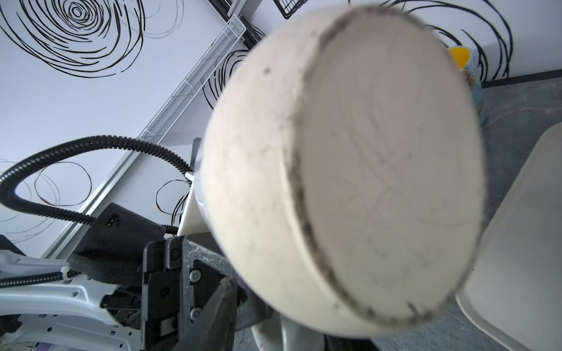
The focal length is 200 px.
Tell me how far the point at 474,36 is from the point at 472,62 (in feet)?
0.450

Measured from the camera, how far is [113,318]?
22.6 centimetres

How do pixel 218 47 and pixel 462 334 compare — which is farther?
pixel 218 47

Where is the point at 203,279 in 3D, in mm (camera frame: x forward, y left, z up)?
(134, 48, -67)

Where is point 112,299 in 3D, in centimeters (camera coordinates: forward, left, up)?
(22.0, 18.2, -13.2)

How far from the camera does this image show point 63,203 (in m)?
0.549

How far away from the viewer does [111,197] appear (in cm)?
59.6

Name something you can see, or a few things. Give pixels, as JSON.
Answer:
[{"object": "mug", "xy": [364, 182]}]

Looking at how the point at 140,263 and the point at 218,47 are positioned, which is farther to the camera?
the point at 218,47

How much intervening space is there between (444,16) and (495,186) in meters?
0.296

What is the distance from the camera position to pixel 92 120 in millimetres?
552

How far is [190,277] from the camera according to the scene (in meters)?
0.132

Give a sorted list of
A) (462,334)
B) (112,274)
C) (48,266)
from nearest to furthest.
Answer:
(112,274) → (462,334) → (48,266)

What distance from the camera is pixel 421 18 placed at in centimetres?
37.6

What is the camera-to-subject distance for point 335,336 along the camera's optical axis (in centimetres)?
6.4

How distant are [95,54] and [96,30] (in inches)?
2.37

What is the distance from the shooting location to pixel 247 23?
677 millimetres

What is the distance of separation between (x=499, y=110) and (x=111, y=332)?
0.736m
